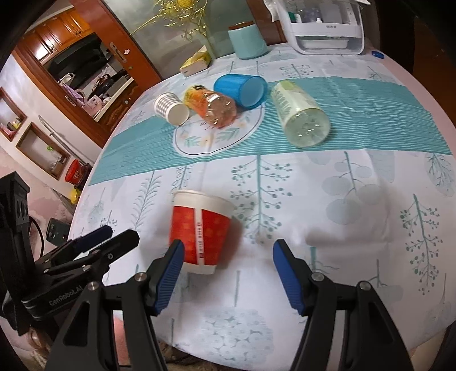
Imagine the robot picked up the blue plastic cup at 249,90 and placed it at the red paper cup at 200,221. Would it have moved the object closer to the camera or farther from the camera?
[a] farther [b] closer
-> [b] closer
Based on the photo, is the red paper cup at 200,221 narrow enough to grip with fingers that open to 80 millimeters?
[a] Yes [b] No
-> [a] Yes
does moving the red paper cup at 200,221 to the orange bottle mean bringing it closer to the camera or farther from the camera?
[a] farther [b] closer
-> [a] farther
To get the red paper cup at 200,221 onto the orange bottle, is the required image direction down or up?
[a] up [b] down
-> [a] up
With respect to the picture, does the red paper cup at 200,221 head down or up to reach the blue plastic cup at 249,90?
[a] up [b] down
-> [a] up
